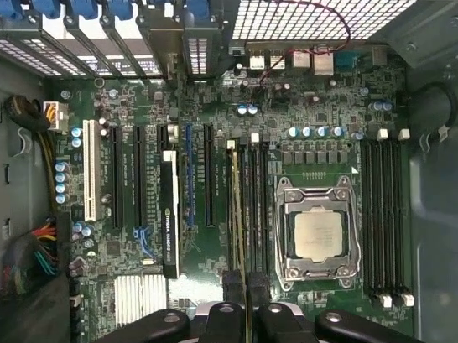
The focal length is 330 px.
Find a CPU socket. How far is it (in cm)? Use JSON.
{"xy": [314, 229], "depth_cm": 29.6}
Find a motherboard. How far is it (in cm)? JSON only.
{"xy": [194, 181], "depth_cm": 29.8}
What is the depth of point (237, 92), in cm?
30.3
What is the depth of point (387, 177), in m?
0.305
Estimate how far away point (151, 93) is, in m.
0.297
